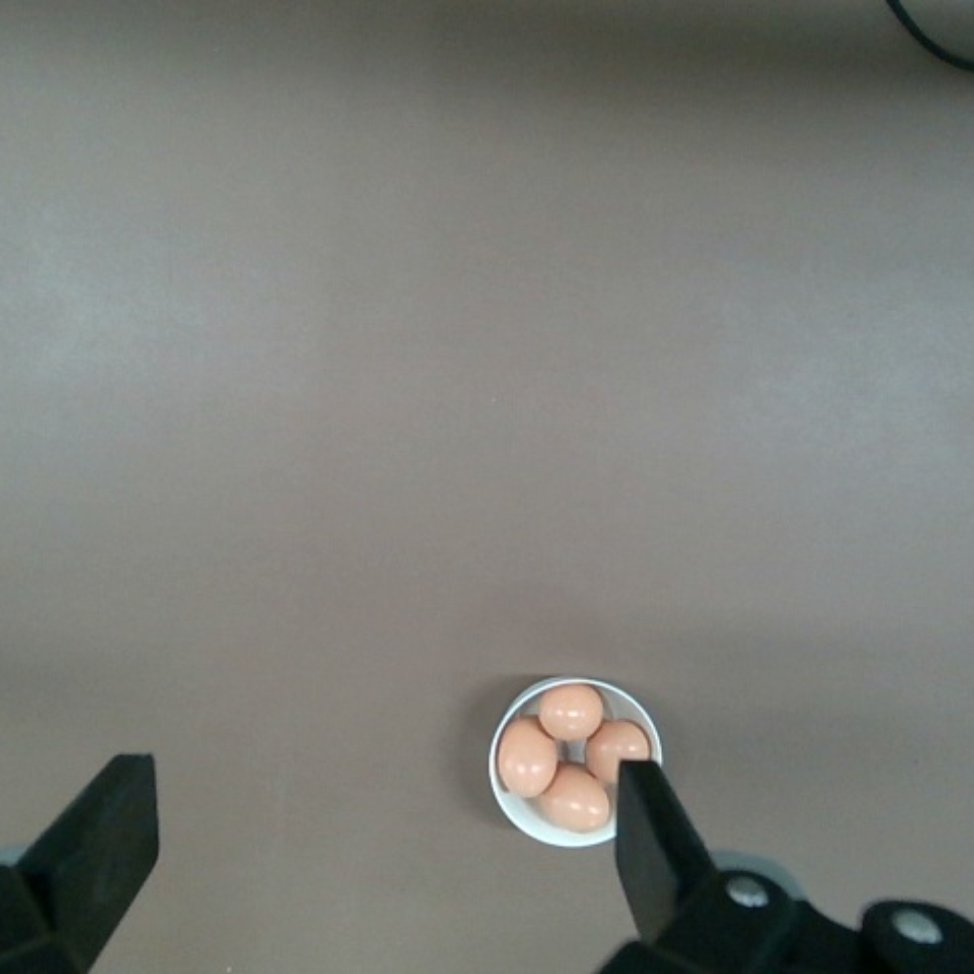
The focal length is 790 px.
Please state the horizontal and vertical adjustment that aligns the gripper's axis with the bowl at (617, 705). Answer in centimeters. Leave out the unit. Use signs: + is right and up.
13.7, -13.8
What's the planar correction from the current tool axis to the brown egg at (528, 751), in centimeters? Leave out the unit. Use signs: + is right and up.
7.0, -15.9
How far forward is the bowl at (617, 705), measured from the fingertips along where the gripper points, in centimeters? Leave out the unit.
37.8
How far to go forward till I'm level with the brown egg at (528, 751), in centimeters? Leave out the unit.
35.1
